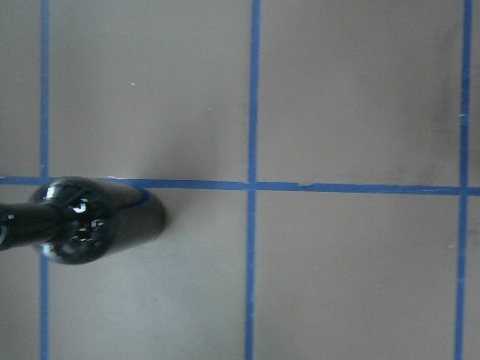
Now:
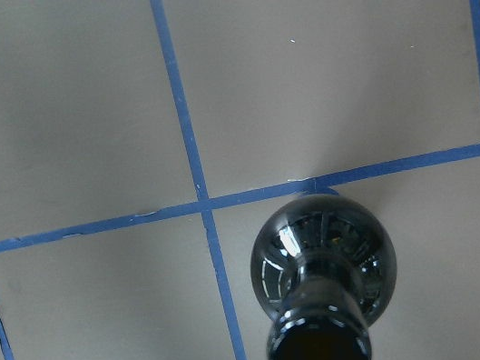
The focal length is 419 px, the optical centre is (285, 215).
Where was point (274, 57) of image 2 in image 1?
[119, 91]
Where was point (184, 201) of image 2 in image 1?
[29, 174]
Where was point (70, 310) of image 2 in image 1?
out of view
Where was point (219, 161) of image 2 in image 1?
[62, 152]
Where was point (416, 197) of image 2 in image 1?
[196, 209]
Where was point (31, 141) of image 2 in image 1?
out of view
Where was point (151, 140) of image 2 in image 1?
[15, 125]
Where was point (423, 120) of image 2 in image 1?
[209, 158]
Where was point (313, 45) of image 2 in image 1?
[147, 91]
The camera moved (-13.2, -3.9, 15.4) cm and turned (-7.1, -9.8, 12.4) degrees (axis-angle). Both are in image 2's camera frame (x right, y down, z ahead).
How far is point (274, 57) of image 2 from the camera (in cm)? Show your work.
Match in image 1: (119, 91)
Lens distortion: small
Corrected for the turn = (119, 91) rotated by (7.1, 9.8, -12.4) degrees = (165, 72)
Disparity in x = 165 - 274 = -109 px
Pixels from centre = 165 - 285 = -120 px
Depth = (focal length × move right - pixels from centre × move ahead) / disparity = (419 × (-13.2) - (-120) × 15.4) / (-109) = (-5530.8 - (-1848)) / (-109) = -3682.8 / (-109) = 33.8 cm
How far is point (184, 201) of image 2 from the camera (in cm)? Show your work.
Match in image 1: (29, 174)
Lens distortion: small
Corrected for the turn = (29, 174) rotated by (7.1, 9.8, -12.4) degrees = (108, 172)
Disparity in x = 108 - 184 = -76 px
Pixels from centre = 108 - 285 = -177 px
Depth = (focal length × move right - pixels from centre × move ahead) / disparity = (419 × (-13.2) - (-177) × 15.4) / (-76) = (-5530.8 - (-2725.8)) / (-76) = -2805 / (-76) = 36.9 cm
